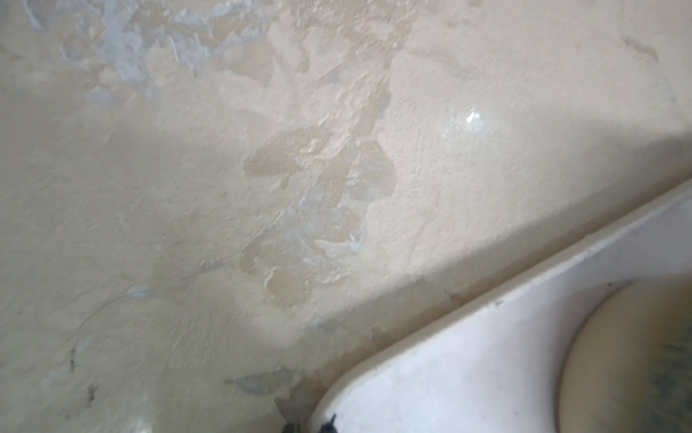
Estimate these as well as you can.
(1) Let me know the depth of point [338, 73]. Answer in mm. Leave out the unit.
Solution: 109
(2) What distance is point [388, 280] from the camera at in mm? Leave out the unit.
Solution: 113
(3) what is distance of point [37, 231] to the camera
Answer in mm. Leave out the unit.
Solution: 84
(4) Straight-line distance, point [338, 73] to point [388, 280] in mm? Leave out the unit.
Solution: 65
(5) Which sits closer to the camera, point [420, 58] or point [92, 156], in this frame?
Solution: point [92, 156]
